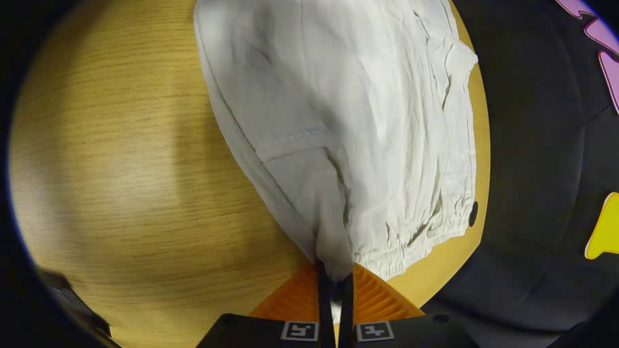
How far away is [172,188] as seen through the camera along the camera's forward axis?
0.099 m

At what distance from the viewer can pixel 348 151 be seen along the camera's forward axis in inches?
5.28

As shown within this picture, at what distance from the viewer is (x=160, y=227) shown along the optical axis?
0.314ft

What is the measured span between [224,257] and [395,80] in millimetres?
190

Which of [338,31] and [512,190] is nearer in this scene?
[338,31]

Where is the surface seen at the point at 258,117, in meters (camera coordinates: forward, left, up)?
(0.110, 0.028, 0.034)

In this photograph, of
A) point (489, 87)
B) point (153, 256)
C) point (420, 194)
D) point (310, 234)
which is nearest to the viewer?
point (153, 256)

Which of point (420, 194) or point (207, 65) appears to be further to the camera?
point (420, 194)

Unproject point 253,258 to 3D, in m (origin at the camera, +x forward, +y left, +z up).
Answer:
(0.126, 0.036, -0.060)

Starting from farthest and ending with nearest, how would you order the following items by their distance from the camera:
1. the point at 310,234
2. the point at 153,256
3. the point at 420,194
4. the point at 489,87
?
the point at 489,87, the point at 420,194, the point at 310,234, the point at 153,256

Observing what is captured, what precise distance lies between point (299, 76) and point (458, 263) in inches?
20.13

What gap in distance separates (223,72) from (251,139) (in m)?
0.045

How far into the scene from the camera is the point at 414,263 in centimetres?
23.2

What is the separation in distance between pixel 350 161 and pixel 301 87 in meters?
0.059

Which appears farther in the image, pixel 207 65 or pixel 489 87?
pixel 489 87

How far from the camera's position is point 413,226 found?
0.189 m

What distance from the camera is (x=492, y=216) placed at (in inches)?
15.88

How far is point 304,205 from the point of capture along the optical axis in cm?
12.8

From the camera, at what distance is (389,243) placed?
17.2cm

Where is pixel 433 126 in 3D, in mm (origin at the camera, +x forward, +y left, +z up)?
(179, -118, 51)

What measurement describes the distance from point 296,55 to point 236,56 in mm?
35

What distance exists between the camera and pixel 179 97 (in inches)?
3.62

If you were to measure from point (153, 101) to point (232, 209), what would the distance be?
8.0 cm
